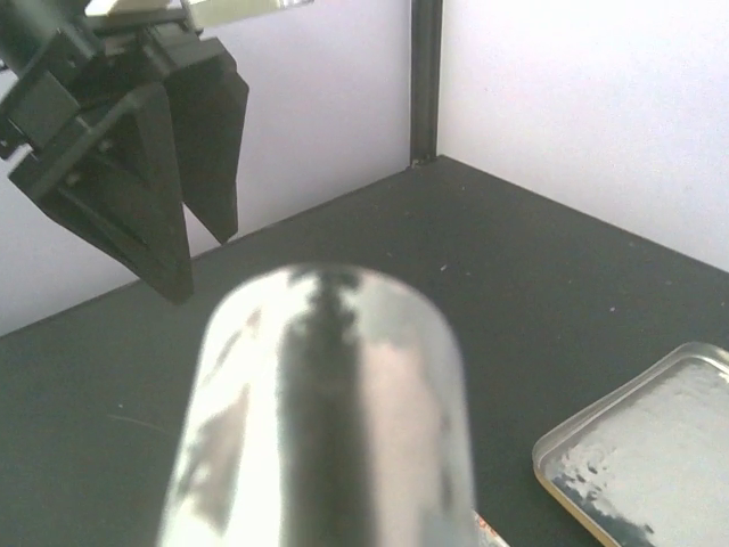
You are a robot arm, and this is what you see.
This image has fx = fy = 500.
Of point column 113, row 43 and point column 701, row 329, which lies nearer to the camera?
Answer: point column 113, row 43
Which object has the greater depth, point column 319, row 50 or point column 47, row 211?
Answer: point column 319, row 50
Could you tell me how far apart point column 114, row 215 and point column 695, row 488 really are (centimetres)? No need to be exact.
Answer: 36 cm
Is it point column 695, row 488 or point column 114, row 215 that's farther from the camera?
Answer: point column 695, row 488
